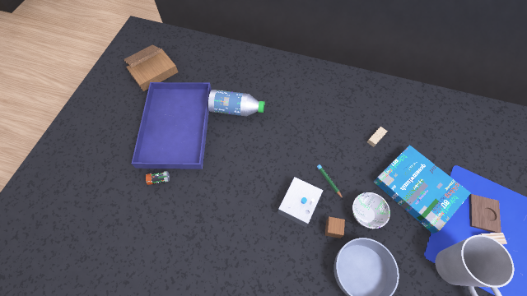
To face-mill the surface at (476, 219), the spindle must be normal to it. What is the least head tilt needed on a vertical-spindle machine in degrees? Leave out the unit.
2
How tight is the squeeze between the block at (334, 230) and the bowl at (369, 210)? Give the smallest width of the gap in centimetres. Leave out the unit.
2
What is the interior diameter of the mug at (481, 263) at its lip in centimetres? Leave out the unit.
8
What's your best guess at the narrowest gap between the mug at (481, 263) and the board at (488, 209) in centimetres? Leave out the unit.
7
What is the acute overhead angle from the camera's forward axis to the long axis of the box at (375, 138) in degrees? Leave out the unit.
44
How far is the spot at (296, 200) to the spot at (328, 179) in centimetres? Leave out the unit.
11
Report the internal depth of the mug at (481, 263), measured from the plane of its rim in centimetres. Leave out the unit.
11
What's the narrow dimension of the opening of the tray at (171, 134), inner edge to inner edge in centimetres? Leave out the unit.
16
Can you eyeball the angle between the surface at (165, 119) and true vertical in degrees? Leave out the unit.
90
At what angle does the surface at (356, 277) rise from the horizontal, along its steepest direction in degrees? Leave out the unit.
0
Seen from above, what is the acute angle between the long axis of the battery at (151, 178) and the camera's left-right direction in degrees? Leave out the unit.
10
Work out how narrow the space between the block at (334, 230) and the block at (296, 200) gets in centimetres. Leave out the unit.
3
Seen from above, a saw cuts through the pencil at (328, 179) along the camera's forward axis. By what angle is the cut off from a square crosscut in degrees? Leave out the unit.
59
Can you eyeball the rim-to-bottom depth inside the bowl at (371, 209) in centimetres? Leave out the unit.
4
